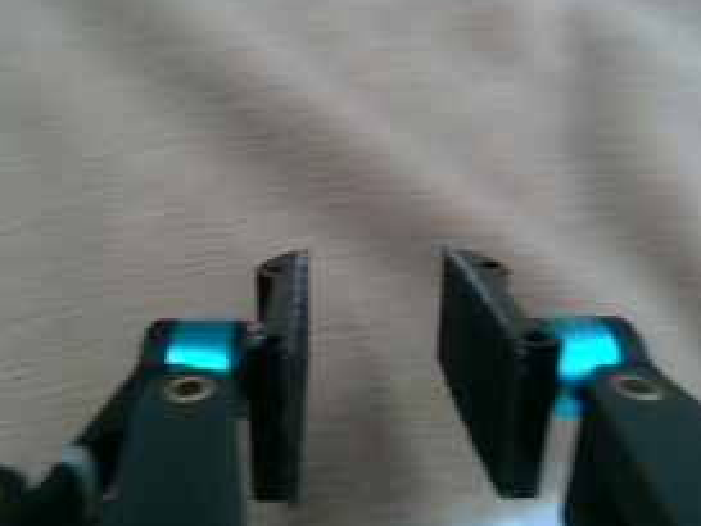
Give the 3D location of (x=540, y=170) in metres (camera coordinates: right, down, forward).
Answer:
(0.065, -0.032, 0.196)

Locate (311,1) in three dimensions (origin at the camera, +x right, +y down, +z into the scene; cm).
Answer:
(-1.7, -11.1, 23.7)

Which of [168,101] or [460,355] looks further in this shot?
[168,101]

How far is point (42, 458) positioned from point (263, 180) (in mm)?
104

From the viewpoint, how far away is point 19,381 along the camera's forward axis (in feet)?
0.49

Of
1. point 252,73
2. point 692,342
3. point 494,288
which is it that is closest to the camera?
point 494,288

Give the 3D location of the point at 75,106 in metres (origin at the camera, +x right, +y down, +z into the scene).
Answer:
(-0.102, -0.058, 0.202)

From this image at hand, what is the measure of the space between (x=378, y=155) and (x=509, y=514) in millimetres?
114

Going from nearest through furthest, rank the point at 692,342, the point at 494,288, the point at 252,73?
the point at 494,288 → the point at 692,342 → the point at 252,73

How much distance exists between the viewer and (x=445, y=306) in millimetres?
118

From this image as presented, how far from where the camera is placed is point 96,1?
0.22 meters

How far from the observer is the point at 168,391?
6.8cm

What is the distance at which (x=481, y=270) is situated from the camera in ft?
0.33

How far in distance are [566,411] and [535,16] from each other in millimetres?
193

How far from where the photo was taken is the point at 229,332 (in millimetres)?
82

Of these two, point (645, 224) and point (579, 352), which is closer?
point (579, 352)

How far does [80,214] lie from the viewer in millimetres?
178

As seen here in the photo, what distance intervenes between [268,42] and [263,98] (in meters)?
0.03

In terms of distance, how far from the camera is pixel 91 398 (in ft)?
0.47

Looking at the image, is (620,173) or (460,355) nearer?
(460,355)

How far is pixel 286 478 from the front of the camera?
0.265ft

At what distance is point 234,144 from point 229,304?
0.06 m

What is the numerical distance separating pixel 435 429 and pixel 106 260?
4.33 inches
